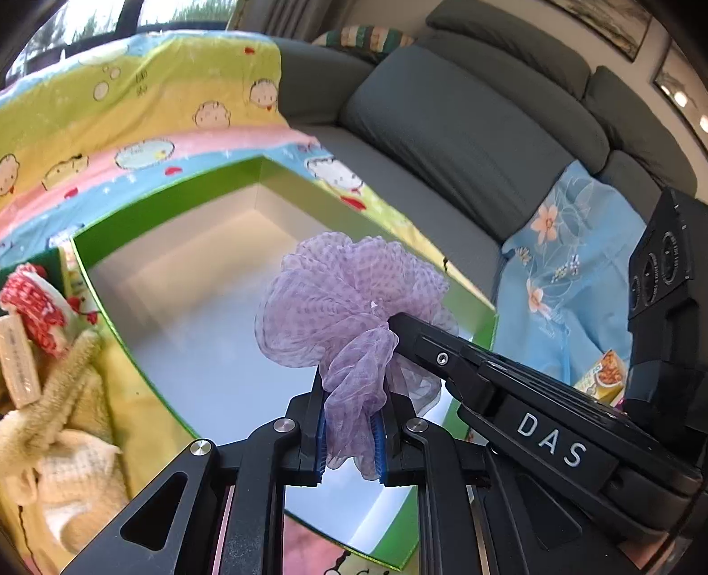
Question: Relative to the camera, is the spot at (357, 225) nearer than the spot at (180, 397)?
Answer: no

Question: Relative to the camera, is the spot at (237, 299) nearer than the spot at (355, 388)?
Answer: no

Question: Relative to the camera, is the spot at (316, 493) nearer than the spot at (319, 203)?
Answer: yes

